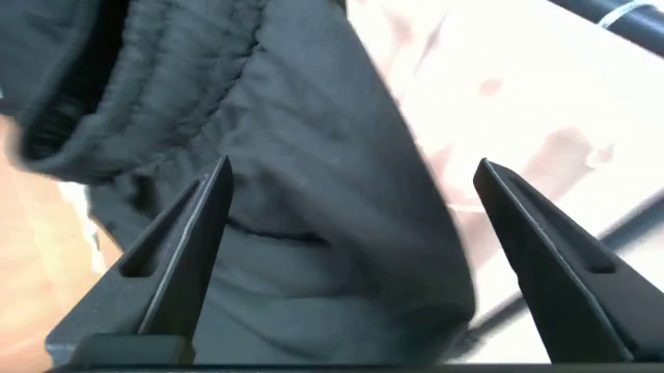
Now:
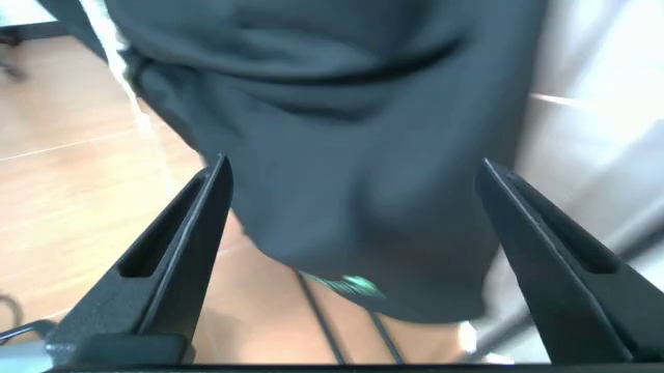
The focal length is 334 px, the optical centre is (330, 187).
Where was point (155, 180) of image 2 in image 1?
[17, 216]
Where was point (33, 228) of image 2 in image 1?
out of view
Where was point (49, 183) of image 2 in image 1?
out of view
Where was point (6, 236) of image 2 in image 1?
out of view
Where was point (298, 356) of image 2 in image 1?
out of view
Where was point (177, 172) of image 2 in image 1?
[50, 205]
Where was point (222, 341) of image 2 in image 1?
out of view
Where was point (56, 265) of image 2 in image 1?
out of view
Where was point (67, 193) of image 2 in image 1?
out of view
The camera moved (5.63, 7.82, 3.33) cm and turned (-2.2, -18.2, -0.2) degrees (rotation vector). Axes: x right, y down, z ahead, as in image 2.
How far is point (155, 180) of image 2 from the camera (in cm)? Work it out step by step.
Same point in image 1: (17, 216)
Lens distortion: too large to triangulate
Depth: about 142.0 cm
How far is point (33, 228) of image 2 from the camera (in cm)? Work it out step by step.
Same point in image 1: out of view, so can't triangulate
Depth: about 119.6 cm
